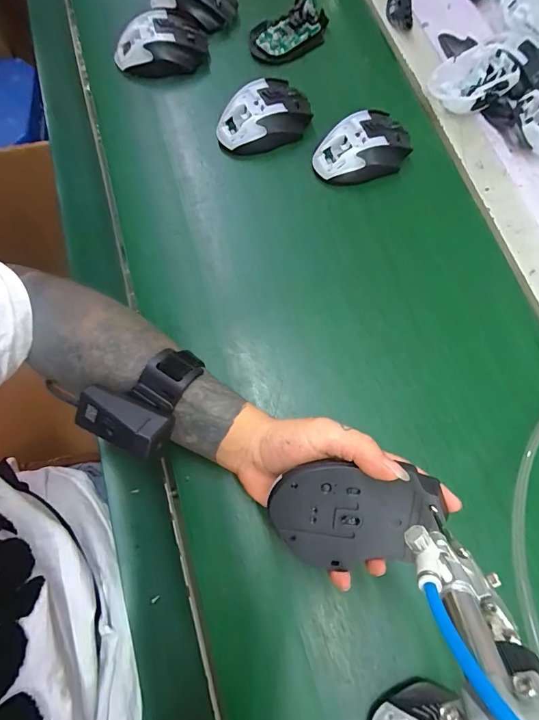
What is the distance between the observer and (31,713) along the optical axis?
0.27 meters

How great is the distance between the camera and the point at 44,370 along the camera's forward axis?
12.68 inches

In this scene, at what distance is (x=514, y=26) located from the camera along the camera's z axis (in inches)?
19.91

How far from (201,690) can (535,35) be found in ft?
2.67

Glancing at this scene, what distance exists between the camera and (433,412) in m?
0.38

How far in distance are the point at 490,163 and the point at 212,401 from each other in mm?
441

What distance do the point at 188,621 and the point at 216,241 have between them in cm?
36.4

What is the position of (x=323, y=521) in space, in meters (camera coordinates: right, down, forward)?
(0.036, 0.108, 0.258)

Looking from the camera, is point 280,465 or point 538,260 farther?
point 538,260

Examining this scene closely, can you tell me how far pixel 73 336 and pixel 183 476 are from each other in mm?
154

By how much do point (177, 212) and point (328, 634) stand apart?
440 mm

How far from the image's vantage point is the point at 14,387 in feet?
1.86

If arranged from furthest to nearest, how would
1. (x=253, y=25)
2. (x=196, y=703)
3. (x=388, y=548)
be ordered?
(x=253, y=25) → (x=196, y=703) → (x=388, y=548)

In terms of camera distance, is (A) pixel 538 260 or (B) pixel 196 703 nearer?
(B) pixel 196 703

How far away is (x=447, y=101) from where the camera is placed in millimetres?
462

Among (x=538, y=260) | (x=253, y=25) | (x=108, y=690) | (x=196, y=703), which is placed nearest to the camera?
(x=196, y=703)

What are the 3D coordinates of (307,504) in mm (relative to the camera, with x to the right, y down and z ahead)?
(26, 97, 258)

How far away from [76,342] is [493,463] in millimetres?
383

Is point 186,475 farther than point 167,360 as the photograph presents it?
Yes

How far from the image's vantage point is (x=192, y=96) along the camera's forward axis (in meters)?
0.50

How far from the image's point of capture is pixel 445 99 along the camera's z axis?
46.3 cm

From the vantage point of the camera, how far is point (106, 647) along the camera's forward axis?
376 millimetres

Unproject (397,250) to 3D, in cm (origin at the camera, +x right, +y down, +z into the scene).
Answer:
(14.4, -12.3, 43.3)
